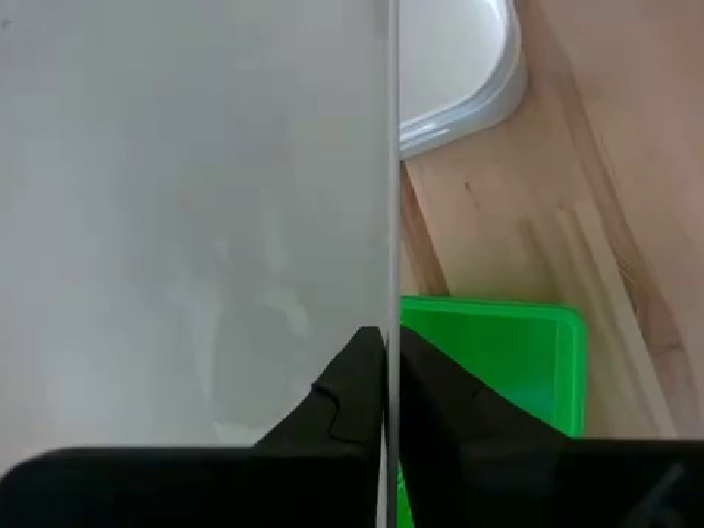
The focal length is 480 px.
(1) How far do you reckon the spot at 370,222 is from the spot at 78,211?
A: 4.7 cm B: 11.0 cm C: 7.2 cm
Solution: B
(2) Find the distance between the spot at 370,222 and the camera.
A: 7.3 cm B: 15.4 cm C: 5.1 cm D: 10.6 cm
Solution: B
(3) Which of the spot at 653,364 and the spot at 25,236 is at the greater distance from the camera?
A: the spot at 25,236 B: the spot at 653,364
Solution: B
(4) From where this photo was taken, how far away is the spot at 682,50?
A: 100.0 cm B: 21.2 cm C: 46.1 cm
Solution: B
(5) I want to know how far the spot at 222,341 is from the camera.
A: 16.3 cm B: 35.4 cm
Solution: A
